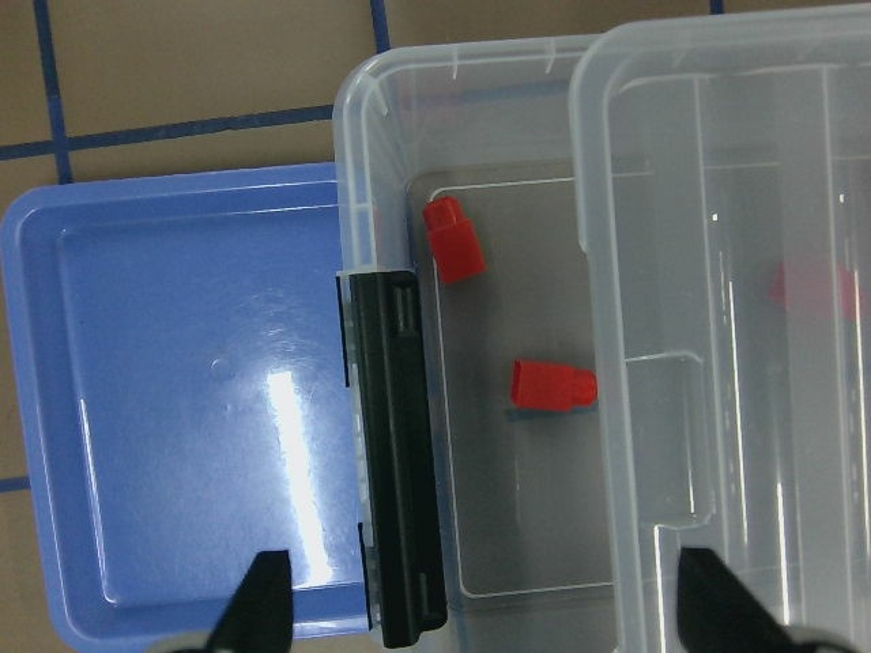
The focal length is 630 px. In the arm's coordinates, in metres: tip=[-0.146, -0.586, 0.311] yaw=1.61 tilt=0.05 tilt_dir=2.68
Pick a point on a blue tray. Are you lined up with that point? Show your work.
Blue tray: pixel (173, 320)
Going straight down, the gripper lands at: (445, 382)
Error right in the image ≈ -0.198 m
Error up in the image ≈ 0.049 m
Image right, in the arm's axes = (cos(yaw), sin(yaw)) = (cos(1.61), sin(1.61)) = (-0.039, 0.999)
Image up, in the arm's axes = (-sin(yaw), cos(yaw)) = (-0.999, -0.039)
Move = error right × image right + error up × image up = -0.198 × (-0.039, 0.999) + 0.049 × (-0.999, -0.039) = (-0.041, -0.200) m
Target = tip + move = (-0.146, -0.586) + (-0.041, -0.200) = (-0.187, -0.786) m
Length of the move = √((-0.041)² + (-0.200)²) = 0.204 m
Lined up (within 0.02 m)? 0.204 ≥ 0.02, so no
